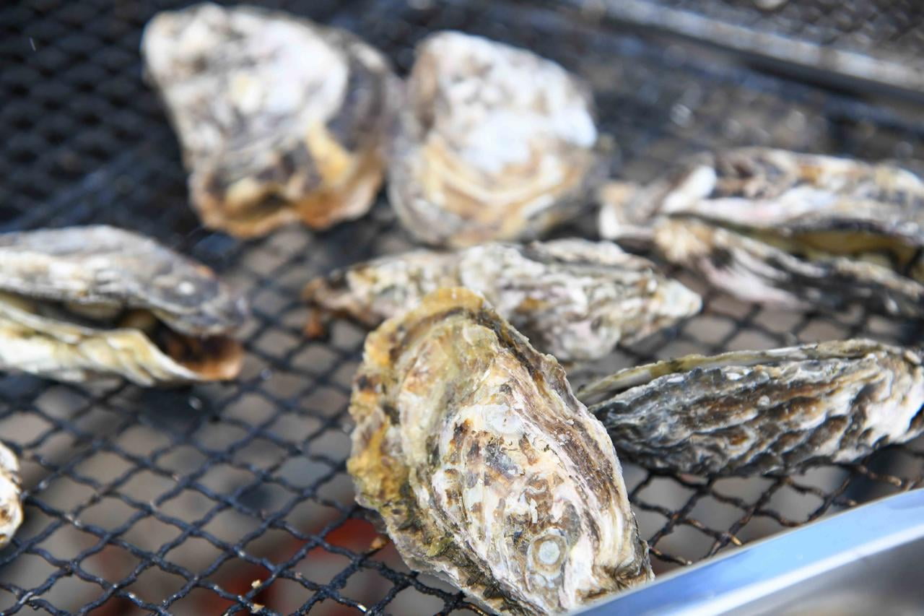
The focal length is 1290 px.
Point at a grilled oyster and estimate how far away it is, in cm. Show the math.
Location: (522, 292)
Opposite edges: (312, 281), (699, 300)
Apparent size = sqrt((699 - 312)**2 + (300 - 281)**2) = 387 px
Physical size ~ 11.0 cm
Distance = focal length * physical size / apparent size = 1290 * 11.0 / 387 = 36.7 cm
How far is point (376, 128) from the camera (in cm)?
44.2
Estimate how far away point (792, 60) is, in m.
0.480
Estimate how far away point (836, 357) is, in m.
0.328
